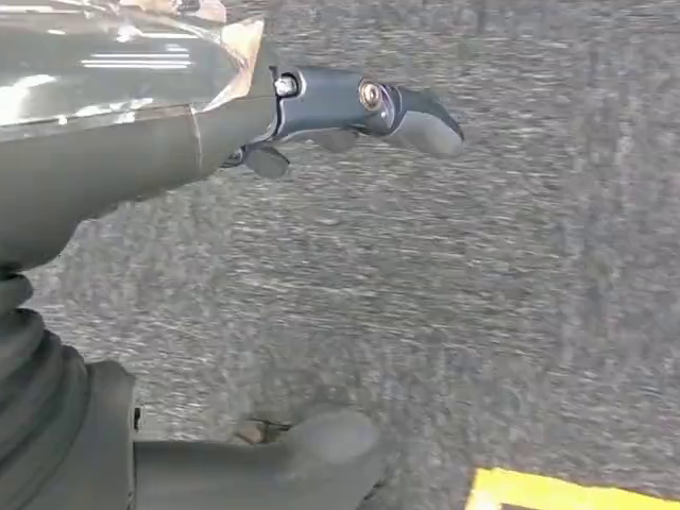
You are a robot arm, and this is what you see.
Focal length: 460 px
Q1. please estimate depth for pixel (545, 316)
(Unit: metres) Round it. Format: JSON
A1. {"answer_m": 0.25}

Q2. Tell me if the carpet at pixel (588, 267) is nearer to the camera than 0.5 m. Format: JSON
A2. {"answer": true}

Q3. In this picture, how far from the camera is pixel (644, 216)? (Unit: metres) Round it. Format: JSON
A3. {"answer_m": 0.25}

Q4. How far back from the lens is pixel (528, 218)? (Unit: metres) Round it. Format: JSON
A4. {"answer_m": 0.26}

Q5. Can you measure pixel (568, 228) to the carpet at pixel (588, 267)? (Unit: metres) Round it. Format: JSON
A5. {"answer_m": 0.02}

